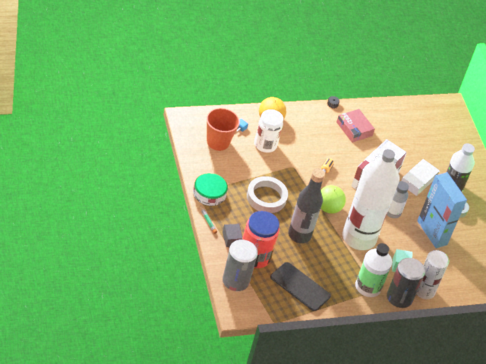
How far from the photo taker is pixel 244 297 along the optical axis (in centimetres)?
330.5

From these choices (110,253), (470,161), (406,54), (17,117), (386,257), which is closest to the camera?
(386,257)

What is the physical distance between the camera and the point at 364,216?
132.66 inches

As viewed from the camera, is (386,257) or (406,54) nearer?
(386,257)

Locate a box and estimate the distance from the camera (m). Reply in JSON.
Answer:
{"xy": [420, 177], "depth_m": 3.618}

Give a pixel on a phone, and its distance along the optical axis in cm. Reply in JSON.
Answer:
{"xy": [300, 286], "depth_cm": 334.4}

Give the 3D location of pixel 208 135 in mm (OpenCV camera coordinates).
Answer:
(-89, -120, 3577)

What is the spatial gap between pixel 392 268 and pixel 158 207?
1.273 m

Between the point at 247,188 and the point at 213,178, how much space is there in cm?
9.9

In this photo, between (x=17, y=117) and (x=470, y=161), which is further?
(x=17, y=117)

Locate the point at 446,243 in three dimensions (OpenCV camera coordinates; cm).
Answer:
(51.0, 15.4, 350.5)

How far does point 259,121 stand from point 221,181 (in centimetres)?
20.6

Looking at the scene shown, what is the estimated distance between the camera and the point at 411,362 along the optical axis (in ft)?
10.200

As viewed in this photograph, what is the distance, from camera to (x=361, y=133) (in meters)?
3.690

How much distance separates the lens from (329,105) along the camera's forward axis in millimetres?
3770

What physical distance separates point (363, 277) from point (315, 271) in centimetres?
12.6

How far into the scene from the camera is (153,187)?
456.9 centimetres

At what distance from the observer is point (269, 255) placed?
10.968ft

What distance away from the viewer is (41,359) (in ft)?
13.339
